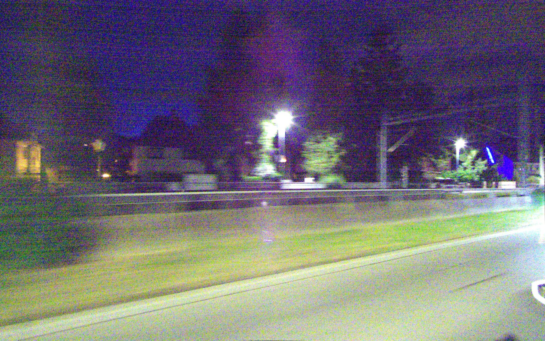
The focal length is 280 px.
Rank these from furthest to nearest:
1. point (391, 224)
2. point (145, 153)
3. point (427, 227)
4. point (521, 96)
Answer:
point (145, 153), point (521, 96), point (391, 224), point (427, 227)

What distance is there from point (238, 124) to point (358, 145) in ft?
43.1

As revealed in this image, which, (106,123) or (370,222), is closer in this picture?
(370,222)

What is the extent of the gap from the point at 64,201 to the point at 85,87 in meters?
1.93

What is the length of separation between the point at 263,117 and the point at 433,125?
85.0 feet

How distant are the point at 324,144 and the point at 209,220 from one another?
22587 mm

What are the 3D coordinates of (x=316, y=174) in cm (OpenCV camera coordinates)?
(437, 18, 2917)

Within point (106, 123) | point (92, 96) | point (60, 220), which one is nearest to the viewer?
point (60, 220)

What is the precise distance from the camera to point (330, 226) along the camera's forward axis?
6.86m

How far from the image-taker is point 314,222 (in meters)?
6.59

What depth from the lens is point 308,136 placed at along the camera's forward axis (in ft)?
90.9

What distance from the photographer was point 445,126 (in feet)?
113

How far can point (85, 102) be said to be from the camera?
4.83 m

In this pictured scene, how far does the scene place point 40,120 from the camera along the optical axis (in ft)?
13.6

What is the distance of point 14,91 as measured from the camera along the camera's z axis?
12.8ft

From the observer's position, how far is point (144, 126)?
3523 centimetres

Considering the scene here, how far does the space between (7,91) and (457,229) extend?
947 cm

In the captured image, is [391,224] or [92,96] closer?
[92,96]

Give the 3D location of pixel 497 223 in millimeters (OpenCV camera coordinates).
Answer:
(6578, 1439, 8253)

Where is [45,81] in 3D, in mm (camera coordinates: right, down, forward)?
(-3473, -1322, 4233)

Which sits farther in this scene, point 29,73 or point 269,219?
point 269,219

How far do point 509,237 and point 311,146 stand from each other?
2142 centimetres

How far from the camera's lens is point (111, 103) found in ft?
38.8
